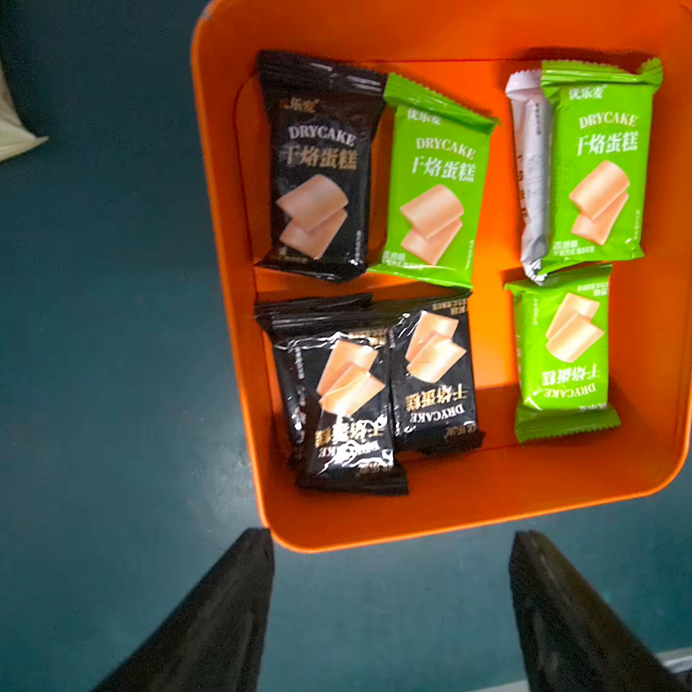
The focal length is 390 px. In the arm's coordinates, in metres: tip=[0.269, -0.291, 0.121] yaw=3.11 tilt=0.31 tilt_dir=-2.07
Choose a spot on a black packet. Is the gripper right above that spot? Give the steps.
Black packet: at (324, 99)
Going straight down, the gripper lands at: (369, 424)
Error right in the picture ≈ -0.015 m
Error up in the picture ≈ 0.128 m
Picture right, in the arm's axes = (cos(yaw), sin(yaw)) = (cos(3.11), sin(3.11)) = (-1.000, 0.032)
Picture up, in the arm's axes = (-sin(yaw), cos(yaw)) = (-0.032, -1.000)
Move = error right × picture right + error up × picture up = -0.015 × (-1.000, 0.032) + 0.128 × (-0.032, -1.000) = (0.011, -0.128) m
Goal = tip + move = (0.269, -0.291) + (0.011, -0.128) = (0.280, -0.419) m
Length of the move = √(0.011² + (-0.128)²) = 0.128 m
Lined up (within 0.02 m)? 0.128 ≥ 0.02, so no
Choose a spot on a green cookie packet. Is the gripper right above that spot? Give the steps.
Green cookie packet: at (443, 138)
Going straight down, the gripper lands at: (369, 424)
Error right in the picture ≈ 0.034 m
Error up in the picture ≈ 0.115 m
Picture right, in the arm's axes = (cos(yaw), sin(yaw)) = (cos(3.11), sin(3.11)) = (-1.000, 0.032)
Picture up, in the arm's axes = (-sin(yaw), cos(yaw)) = (-0.032, -1.000)
Move = error right × picture right + error up × picture up = 0.034 × (-1.000, 0.032) + 0.115 × (-0.032, -1.000) = (-0.038, -0.114) m
Goal = tip + move = (0.269, -0.291) + (-0.038, -0.114) = (0.231, -0.405) m
Length of the move = √((-0.038)² + (-0.114)²) = 0.120 m
Lined up (within 0.02 m)? 0.120 ≥ 0.02, so no
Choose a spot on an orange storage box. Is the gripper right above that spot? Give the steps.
Orange storage box: at (459, 44)
Going straight down, the gripper lands at: (369, 424)
Error right in the picture ≈ 0.039 m
Error up in the picture ≈ 0.147 m
Picture right, in the arm's axes = (cos(yaw), sin(yaw)) = (cos(3.11), sin(3.11)) = (-1.000, 0.032)
Picture up, in the arm's axes = (-sin(yaw), cos(yaw)) = (-0.032, -1.000)
Move = error right × picture right + error up × picture up = 0.039 × (-1.000, 0.032) + 0.147 × (-0.032, -1.000) = (-0.044, -0.146) m
Goal = tip + move = (0.269, -0.291) + (-0.044, -0.146) = (0.225, -0.437) m
Length of the move = √((-0.044)² + (-0.146)²) = 0.152 m
Lined up (within 0.02 m)? 0.152 ≥ 0.02, so no
